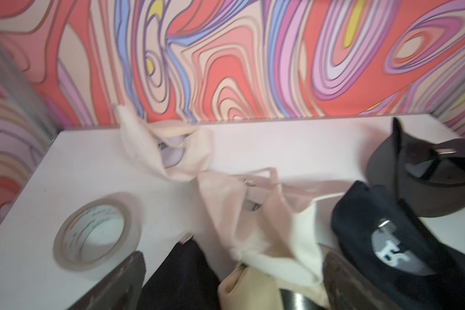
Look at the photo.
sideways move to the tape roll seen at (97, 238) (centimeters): left: 21.4
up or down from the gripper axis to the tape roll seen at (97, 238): down
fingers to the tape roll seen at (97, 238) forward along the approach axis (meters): 0.143
